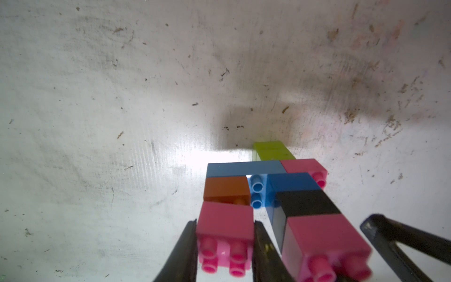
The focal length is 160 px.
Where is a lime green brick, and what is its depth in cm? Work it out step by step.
Pixel: (268, 151)
Endpoints: (252, 151), (288, 150)
Size in pixels = √((288 - 252)² + (151 - 150)²) = 36 px
True size ≈ 3.6 cm
Depth = focal length · true size / size in pixels = 160 · 3.6 / 36 = 16.0 cm
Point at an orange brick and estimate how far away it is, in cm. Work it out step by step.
Pixel: (227, 189)
Endpoints: (204, 186), (249, 191)
Size in pixels = √((249 - 204)² + (191 - 186)²) = 45 px
True size ≈ 3.2 cm
Depth = focal length · true size / size in pixels = 160 · 3.2 / 45 = 11.4 cm
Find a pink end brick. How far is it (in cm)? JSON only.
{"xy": [224, 229], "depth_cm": 8.6}
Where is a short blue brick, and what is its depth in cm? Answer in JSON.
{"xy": [282, 182], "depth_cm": 11.2}
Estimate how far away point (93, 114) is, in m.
0.16
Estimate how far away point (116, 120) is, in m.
0.16
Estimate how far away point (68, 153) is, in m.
0.17
